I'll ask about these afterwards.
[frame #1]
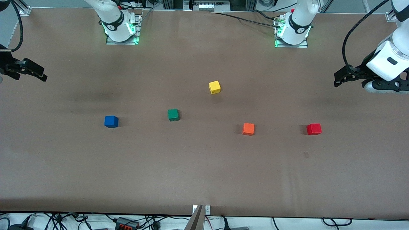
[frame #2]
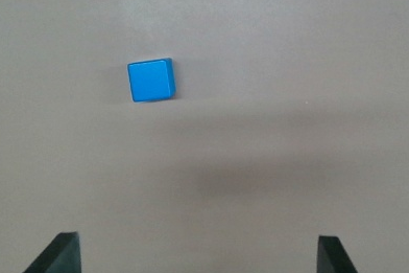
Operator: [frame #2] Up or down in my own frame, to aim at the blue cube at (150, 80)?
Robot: up
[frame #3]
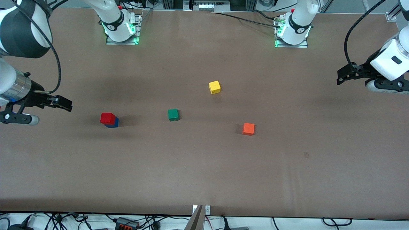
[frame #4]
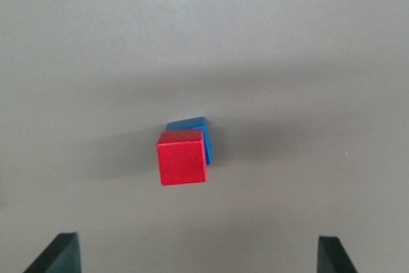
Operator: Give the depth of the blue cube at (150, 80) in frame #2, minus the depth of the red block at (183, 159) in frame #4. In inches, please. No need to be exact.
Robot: 3
